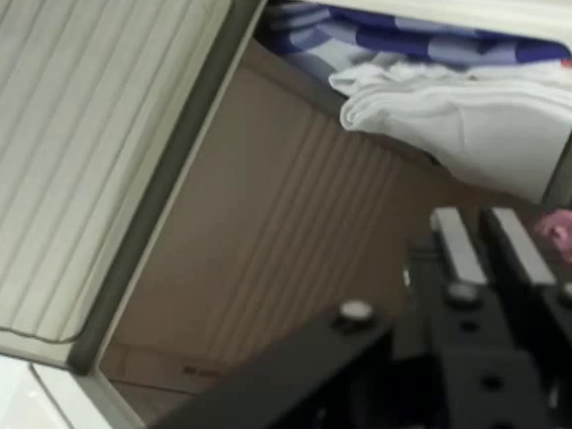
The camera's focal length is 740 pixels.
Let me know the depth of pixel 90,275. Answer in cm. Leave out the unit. 35.5
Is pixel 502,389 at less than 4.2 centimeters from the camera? Nope.
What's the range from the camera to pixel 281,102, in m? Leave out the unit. 0.423
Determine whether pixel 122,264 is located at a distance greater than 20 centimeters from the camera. Yep.
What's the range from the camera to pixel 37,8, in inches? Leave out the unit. 12.4
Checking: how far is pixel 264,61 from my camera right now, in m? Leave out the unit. 0.404
